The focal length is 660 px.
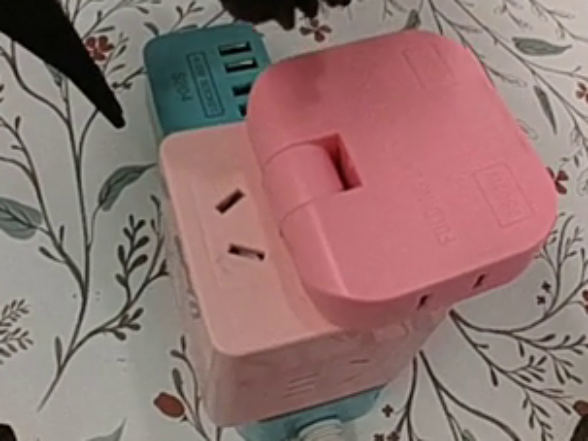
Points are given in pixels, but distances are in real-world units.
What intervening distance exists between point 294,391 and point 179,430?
67mm

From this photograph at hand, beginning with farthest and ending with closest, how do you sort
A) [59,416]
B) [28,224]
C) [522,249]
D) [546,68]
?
[546,68] → [28,224] → [59,416] → [522,249]

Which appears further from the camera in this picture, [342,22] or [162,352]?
[342,22]

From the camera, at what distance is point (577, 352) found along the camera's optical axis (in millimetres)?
235

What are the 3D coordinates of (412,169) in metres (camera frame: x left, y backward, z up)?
(-0.024, -0.135, 0.010)

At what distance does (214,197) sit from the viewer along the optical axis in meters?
0.149

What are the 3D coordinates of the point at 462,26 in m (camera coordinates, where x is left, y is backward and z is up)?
(-0.087, -0.321, 0.098)

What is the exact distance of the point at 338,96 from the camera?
14.4cm

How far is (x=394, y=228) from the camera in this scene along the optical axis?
0.129m

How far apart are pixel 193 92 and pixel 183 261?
0.362 feet

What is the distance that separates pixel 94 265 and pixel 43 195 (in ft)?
0.123

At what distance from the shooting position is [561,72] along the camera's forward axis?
31.1 cm

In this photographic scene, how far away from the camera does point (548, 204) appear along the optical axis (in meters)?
0.131

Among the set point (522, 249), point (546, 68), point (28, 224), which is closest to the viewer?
point (522, 249)

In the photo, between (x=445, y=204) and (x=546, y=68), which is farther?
(x=546, y=68)

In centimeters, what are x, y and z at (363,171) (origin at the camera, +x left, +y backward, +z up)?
(-1.4, -13.5, 1.0)

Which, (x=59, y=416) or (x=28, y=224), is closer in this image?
(x=59, y=416)

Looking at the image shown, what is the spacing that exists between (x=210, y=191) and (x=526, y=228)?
0.070m

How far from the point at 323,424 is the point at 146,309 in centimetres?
7.3

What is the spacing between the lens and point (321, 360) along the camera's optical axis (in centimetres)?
14.8

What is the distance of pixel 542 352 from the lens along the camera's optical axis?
0.235 m

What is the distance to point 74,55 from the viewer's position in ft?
0.599
